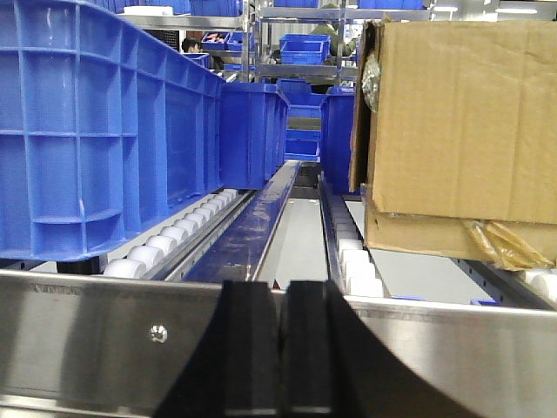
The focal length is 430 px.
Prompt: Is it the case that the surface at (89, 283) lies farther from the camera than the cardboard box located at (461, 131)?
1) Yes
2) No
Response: 2

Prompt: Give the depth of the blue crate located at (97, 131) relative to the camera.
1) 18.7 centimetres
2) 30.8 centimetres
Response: 2

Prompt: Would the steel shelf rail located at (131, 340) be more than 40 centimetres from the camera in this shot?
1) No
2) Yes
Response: 1

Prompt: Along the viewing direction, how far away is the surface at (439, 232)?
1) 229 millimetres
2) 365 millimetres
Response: 2

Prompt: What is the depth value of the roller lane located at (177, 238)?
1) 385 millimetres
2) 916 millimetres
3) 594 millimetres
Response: 1

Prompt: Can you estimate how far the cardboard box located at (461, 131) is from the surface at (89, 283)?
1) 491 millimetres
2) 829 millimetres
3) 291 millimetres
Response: 3

